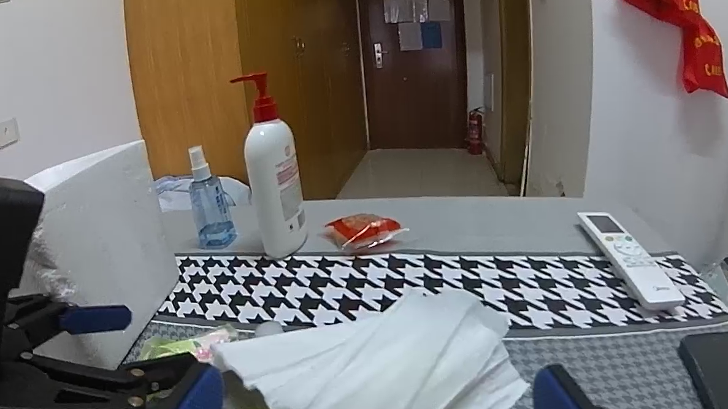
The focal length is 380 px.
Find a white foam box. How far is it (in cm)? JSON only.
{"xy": [99, 248], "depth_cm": 24.6}
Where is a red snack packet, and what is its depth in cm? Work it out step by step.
Location: (357, 232)
Opposite edges: (332, 239), (398, 222)
Size in pixels = sqrt((398 - 332)^2 + (239 - 222)^2) = 68 px
True size ≈ 7.5 cm
Depth = focal length * true size / size in pixels = 380 * 7.5 / 68 = 41.9 cm
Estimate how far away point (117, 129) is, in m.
1.27
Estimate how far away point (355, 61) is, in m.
3.26
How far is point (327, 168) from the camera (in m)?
2.47
